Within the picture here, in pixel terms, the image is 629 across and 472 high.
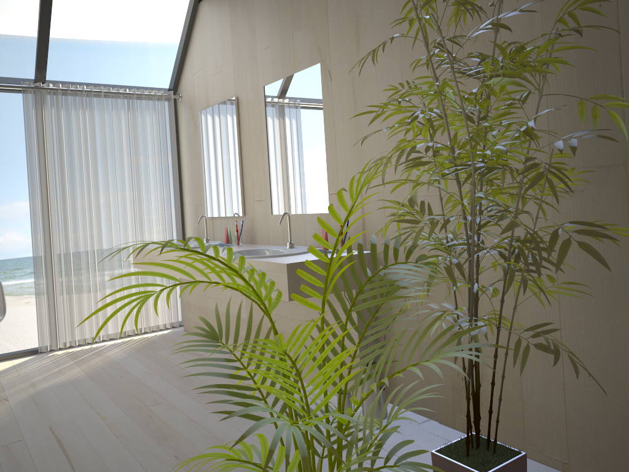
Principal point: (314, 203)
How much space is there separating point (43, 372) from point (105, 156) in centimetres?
171

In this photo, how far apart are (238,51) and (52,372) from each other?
2.57 meters

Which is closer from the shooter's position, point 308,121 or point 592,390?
point 592,390

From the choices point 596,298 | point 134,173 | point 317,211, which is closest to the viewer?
point 596,298

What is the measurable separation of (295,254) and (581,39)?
1660 mm

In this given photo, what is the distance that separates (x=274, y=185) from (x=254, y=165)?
0.30 m

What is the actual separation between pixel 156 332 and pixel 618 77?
4.09 m

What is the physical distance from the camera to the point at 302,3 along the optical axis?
3226mm

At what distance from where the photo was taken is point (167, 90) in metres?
4.93

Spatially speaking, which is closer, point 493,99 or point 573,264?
point 573,264

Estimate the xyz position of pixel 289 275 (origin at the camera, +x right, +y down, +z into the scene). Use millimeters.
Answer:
(-118, 332, 2522)

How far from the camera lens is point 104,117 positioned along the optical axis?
14.6 feet

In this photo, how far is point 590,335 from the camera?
1900 millimetres

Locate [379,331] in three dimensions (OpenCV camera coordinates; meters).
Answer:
(0.34, 0.66, 2.82)

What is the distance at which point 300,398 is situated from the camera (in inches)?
52.9

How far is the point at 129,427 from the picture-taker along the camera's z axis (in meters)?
2.68

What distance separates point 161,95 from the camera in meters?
4.74

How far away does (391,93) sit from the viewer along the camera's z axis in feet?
8.69

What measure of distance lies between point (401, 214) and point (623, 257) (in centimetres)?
75

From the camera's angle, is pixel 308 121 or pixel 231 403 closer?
pixel 231 403

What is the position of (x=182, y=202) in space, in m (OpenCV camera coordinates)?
(-1.20, -0.01, 4.94)

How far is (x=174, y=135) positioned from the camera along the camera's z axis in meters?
4.79

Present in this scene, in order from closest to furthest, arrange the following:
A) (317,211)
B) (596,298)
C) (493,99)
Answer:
(596,298)
(493,99)
(317,211)
